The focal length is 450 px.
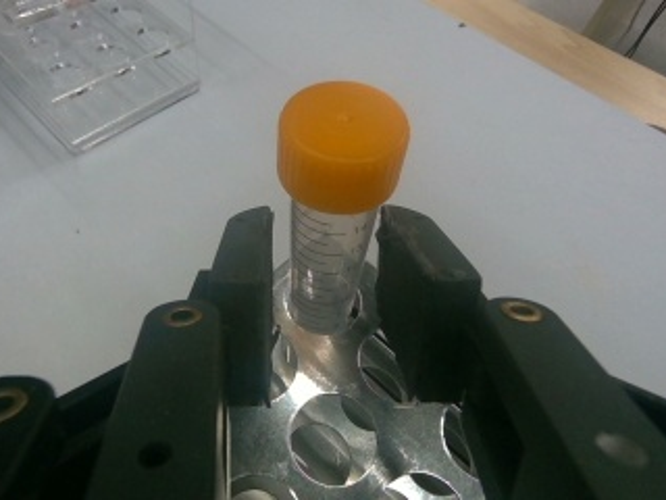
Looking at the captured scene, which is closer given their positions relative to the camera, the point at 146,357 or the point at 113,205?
the point at 146,357

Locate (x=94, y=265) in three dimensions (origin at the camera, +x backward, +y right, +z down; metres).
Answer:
(-0.187, -0.103, 0.007)

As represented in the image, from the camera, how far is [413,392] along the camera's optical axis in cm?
9.5

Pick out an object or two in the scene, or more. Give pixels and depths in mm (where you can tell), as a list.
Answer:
- orange cap [342,209]: 71 mm
- clear rack [80,53]

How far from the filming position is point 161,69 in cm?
24.1

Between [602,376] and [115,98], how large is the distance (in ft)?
0.800

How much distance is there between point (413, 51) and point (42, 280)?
25.6cm

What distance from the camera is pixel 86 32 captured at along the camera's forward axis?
21.1 cm

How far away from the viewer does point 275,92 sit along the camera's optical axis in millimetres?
262

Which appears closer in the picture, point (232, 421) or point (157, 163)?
point (232, 421)

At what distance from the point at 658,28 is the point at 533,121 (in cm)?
146.3

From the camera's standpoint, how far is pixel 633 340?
0.691 ft

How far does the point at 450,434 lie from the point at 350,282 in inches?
1.69

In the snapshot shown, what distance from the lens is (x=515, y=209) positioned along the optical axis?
0.241 m

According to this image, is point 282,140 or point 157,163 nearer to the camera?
point 282,140

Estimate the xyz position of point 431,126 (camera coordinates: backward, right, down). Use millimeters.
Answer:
(-266, 56, -71)

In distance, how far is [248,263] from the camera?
80mm

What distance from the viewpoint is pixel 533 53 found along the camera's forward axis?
35.8cm
